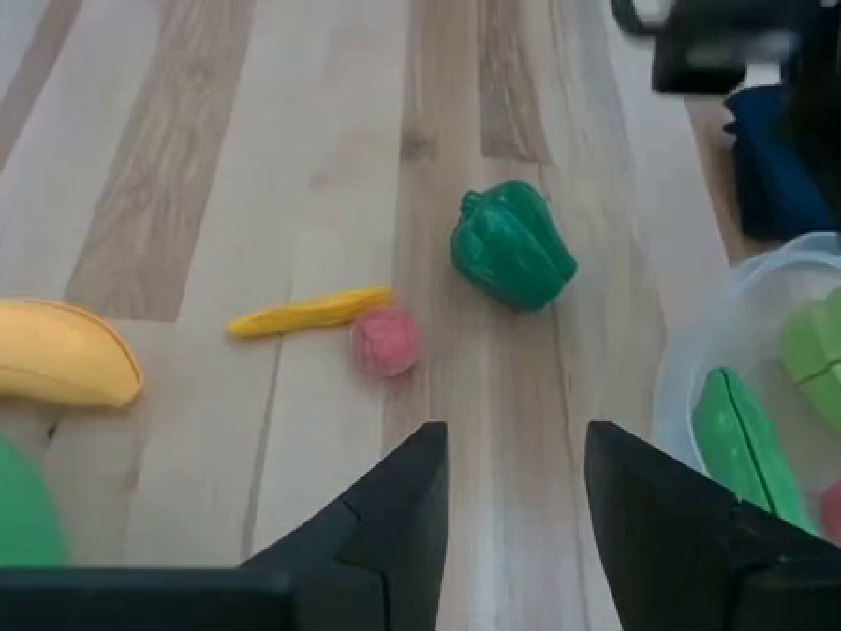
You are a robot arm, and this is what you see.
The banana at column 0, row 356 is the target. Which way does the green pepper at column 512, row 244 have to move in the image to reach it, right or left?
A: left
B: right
A: left
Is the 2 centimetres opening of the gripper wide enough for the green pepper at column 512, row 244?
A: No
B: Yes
A: No
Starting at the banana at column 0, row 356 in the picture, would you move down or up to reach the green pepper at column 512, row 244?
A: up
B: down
A: up
